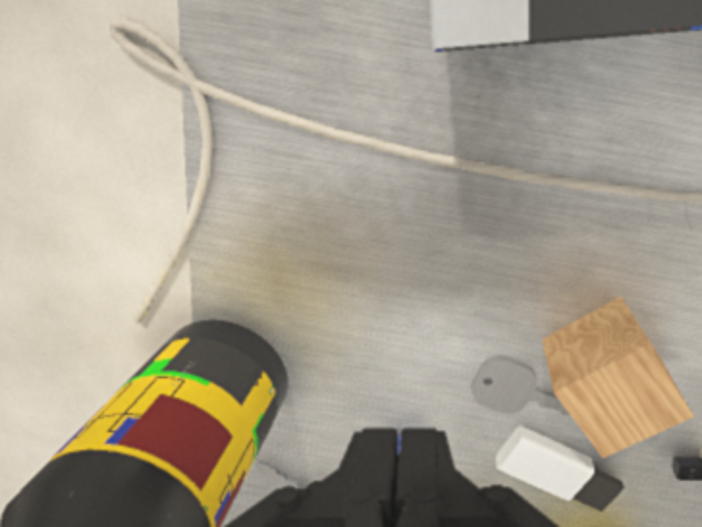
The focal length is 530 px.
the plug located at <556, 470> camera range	21.8 cm
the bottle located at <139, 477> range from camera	15.9 cm
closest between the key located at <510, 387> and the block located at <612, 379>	the block
